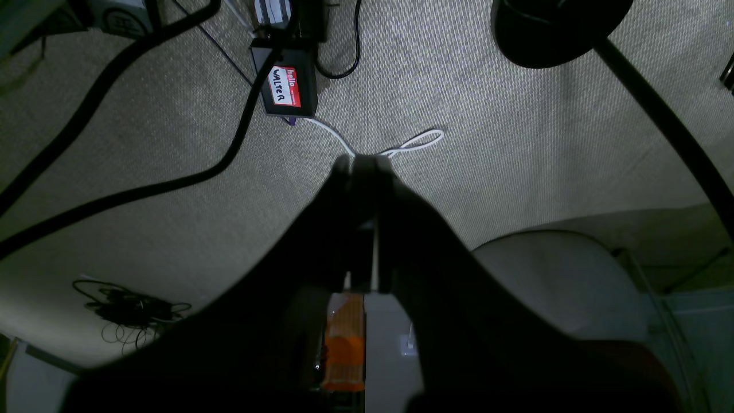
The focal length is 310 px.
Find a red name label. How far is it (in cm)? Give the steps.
Location: (285, 86)
Edge pixels: (281, 66), (286, 105)
Size in the image = sqrt((286 - 281)^2 + (105 - 66)^2) = 39 px
Real size ≈ 6.6 cm
Distance from the camera = focal length * real size / size in the image = 310 * 6.6 / 39 = 52.5 cm
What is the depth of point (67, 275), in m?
1.386
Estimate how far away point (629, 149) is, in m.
0.782
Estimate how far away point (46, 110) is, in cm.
69.6
